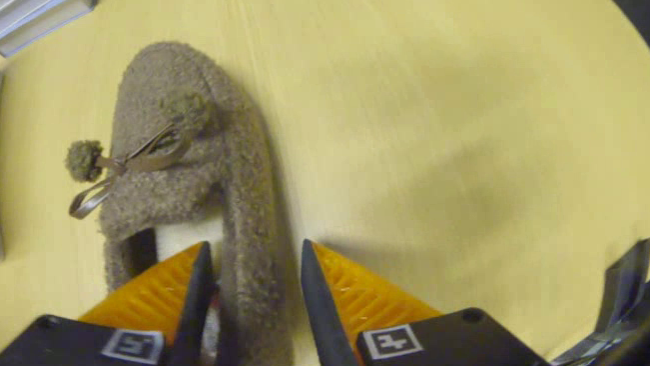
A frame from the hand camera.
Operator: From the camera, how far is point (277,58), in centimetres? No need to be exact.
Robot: About 22 cm.
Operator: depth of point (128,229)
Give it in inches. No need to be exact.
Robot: About 5 in.
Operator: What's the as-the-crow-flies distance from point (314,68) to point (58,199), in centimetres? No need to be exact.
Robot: About 23 cm.
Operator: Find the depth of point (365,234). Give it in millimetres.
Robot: About 184 mm.
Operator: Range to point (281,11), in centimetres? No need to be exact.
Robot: About 24 cm.
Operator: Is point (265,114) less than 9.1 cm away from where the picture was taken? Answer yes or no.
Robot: No.
